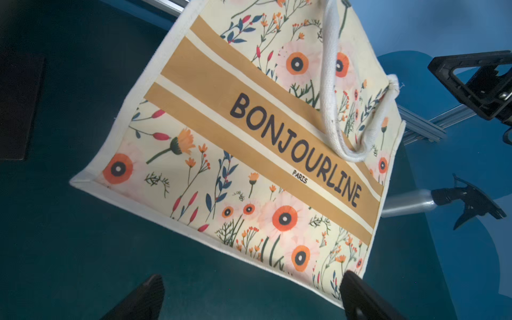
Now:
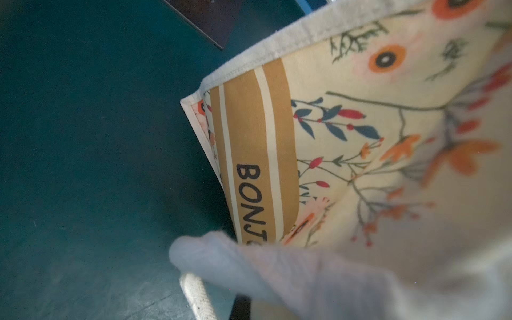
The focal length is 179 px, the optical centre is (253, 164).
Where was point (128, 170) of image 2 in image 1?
out of view
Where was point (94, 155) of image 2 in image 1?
out of view
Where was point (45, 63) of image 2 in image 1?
out of view
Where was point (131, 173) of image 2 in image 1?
out of view
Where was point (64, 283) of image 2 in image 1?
out of view
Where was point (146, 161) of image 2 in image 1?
out of view
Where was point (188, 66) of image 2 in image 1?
out of view
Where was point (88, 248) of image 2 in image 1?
out of view
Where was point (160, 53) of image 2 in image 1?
out of view
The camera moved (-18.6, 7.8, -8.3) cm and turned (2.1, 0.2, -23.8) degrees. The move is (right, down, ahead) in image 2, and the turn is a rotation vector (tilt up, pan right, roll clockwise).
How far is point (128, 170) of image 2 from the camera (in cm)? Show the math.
In image 1: out of view, so can't triangulate
Estimated depth ~ 19.6 cm
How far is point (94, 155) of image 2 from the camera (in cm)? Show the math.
In image 1: out of view, so can't triangulate
Estimated depth ~ 18.3 cm
